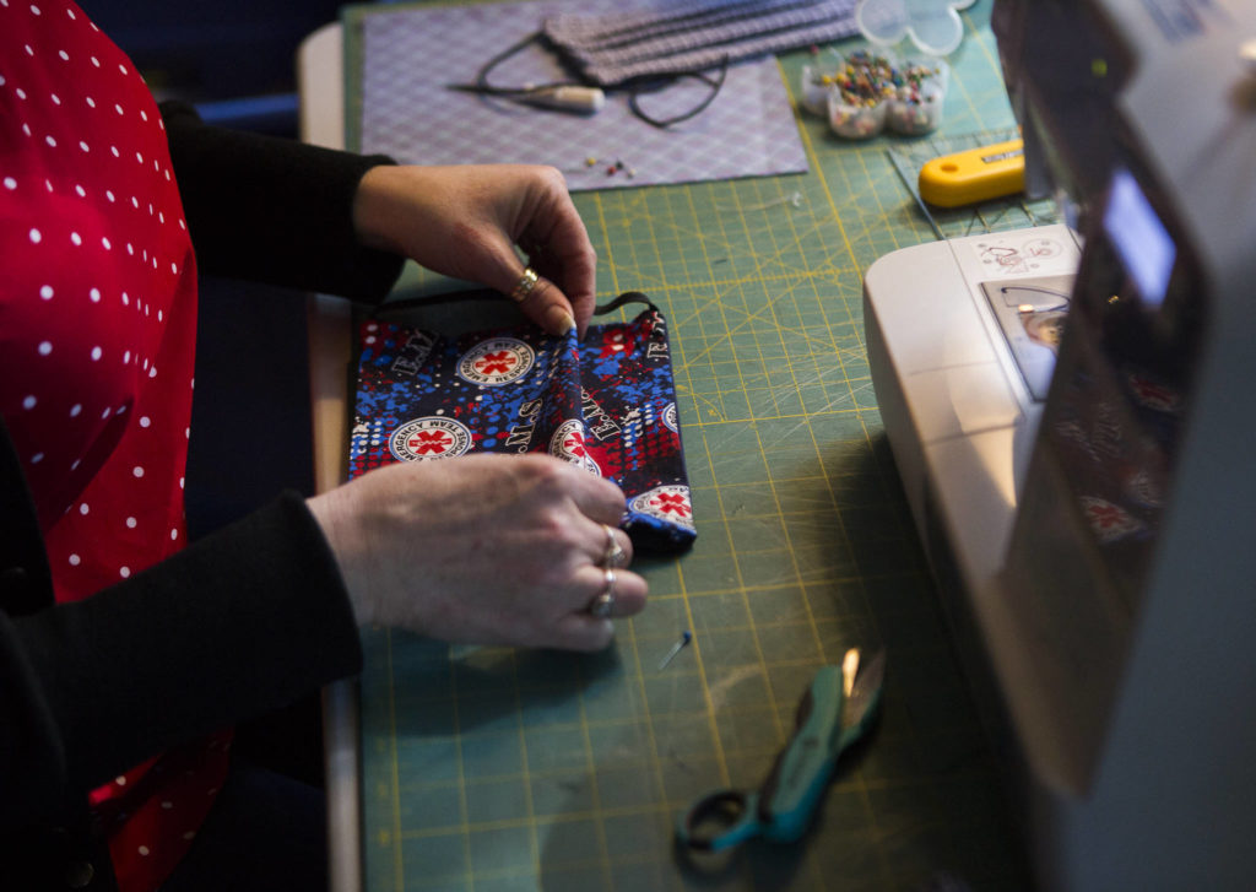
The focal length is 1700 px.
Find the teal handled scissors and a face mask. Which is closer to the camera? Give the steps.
Teal handled scissors: at (794, 766), depth ~ 85.1 cm
Face mask: at (532, 409), depth ~ 104.1 cm
Comparison: 85.1 < 104.1
Closer: teal handled scissors
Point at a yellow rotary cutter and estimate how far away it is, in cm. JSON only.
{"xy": [974, 174], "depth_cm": 118.0}
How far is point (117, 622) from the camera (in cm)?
85.7
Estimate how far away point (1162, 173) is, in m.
0.719
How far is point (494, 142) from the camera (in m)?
1.299
